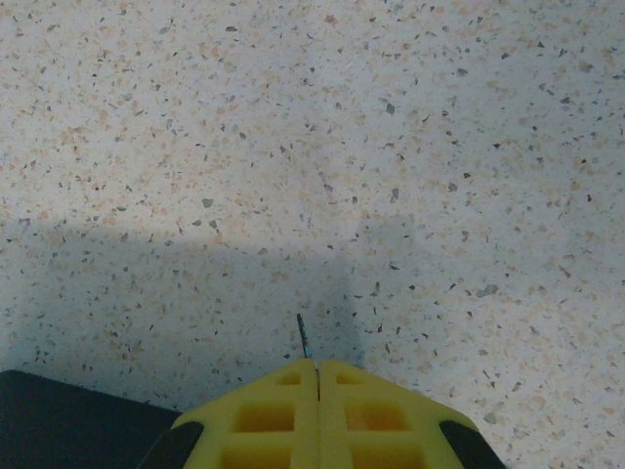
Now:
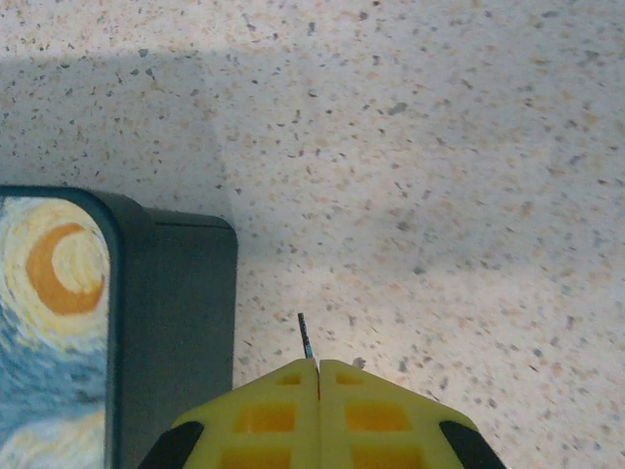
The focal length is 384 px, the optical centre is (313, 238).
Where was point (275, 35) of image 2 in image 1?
[354, 199]
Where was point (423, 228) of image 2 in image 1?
[510, 421]
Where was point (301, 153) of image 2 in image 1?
[378, 329]
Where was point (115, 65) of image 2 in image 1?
[176, 214]
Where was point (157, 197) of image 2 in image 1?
[217, 360]
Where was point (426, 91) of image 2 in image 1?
[517, 274]
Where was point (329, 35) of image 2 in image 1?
[413, 204]
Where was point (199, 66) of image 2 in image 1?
[269, 224]
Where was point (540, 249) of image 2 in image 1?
out of view
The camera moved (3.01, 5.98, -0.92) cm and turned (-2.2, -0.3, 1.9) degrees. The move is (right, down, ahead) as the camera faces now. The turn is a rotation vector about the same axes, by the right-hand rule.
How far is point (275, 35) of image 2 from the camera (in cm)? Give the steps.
Match in image 1: (354, 199)
Lens distortion: small
With the camera's turn undone = (354, 199) rotated by (2.2, 0.3, -1.9) degrees = (355, 183)
Shift in y = 183 - 35 = 148 px
Pixels from centre = 183 - 238 = -55 px
Depth = (focal length * move down - pixels from centre * move ahead) / shift = (384 * 5.98 - (-55) * (-0.92)) / 148 = (2296.32 - 50.6) / 148 = 2245.72 / 148 = 15.2 cm
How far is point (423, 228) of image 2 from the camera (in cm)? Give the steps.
Match in image 1: (510, 421)
Lens distortion: small
With the camera's turn undone = (510, 421) rotated by (2.2, 0.3, -1.9) degrees = (515, 397)
Shift in y = 397 - 228 = 169 px
Pixels from centre = 397 - 238 = 159 px
Depth = (focal length * move down - pixels from centre * move ahead) / shift = (384 * 5.98 - 159 * (-0.92)) / 169 = (2296.32 - (-146.28)) / 169 = 2442.6 / 169 = 14.5 cm
